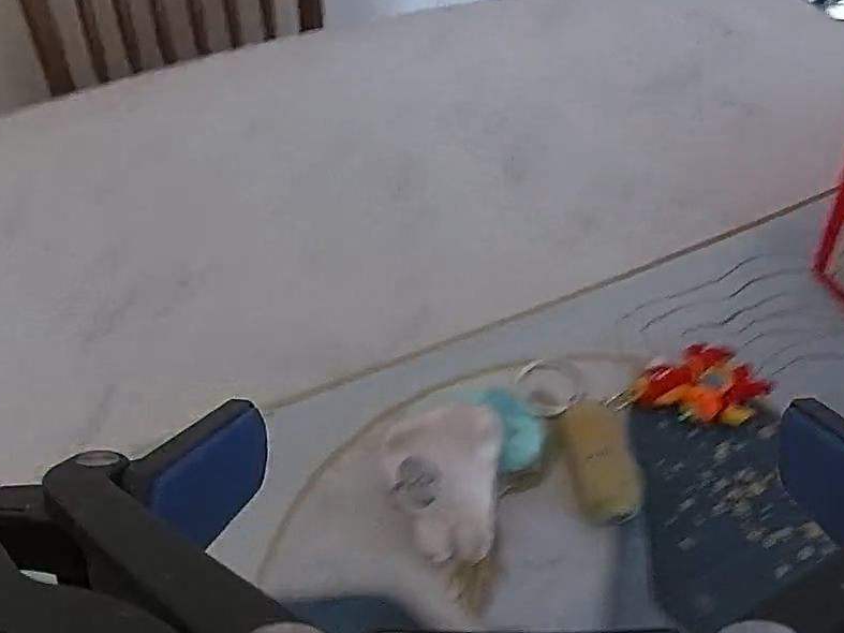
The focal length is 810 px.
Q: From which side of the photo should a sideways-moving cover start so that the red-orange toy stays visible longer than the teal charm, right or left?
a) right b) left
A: b
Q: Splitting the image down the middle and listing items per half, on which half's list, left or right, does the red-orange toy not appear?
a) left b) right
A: a
